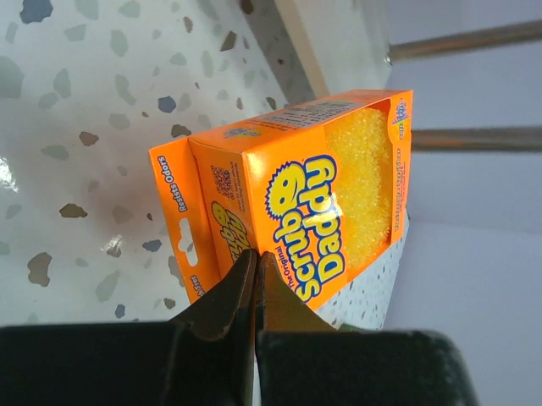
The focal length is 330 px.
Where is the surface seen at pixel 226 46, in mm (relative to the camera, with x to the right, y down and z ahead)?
(-43, -137, 282)

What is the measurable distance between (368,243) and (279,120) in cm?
9.1

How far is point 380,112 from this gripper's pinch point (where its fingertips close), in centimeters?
10.2

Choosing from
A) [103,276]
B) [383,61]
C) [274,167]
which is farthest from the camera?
[383,61]

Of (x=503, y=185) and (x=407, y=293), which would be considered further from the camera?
(x=407, y=293)

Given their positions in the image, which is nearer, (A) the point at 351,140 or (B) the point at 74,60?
(A) the point at 351,140

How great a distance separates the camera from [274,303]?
0.089 metres

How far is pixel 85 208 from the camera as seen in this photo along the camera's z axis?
198 mm

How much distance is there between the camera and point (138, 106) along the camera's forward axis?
0.220m

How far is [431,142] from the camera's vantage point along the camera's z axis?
0.326 m

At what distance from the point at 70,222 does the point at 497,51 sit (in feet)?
1.954

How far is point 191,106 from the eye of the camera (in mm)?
257

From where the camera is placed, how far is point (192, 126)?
26.0 cm

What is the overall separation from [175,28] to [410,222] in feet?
2.919

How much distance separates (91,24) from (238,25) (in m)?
0.137

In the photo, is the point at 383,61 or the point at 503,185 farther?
the point at 503,185

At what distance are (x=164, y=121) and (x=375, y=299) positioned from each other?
63.4cm

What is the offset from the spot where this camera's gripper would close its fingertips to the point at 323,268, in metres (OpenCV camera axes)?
(0.033, 0.008, 0.024)

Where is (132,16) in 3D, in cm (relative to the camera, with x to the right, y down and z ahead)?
(-9.3, -12.2, 21.1)

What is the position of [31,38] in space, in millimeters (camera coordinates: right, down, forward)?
(-126, -86, 168)

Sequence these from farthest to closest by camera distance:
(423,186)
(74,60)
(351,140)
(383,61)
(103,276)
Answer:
(423,186)
(383,61)
(103,276)
(74,60)
(351,140)

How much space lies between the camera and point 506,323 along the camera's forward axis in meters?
0.735

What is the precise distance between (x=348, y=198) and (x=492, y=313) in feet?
2.581

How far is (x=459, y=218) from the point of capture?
0.879 m

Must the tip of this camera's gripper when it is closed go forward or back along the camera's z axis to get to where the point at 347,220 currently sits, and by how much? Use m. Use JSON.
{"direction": "forward", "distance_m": 0.030}

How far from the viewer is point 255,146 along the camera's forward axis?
0.130 meters

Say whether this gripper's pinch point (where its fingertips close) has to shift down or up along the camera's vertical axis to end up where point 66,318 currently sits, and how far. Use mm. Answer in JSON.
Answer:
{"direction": "down", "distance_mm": 43}
